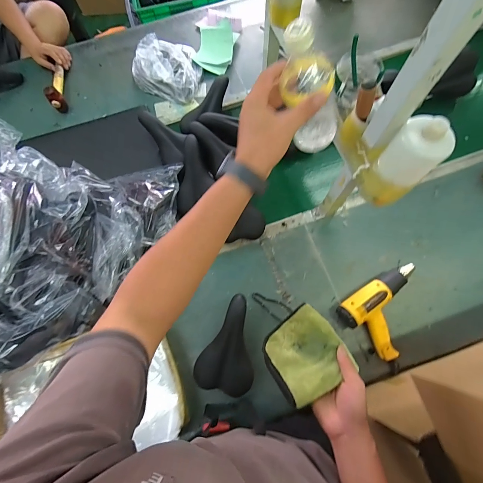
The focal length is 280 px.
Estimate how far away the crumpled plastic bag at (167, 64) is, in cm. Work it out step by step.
Endpoints: (134, 56), (200, 82)
Real size ≈ 27.8 cm
Apparent size = √((200 − 134)² + (82 − 56)²) = 71 px
Distance = focal length × real size ÷ apparent size = 280 × 27.8 ÷ 71 = 109.6 cm
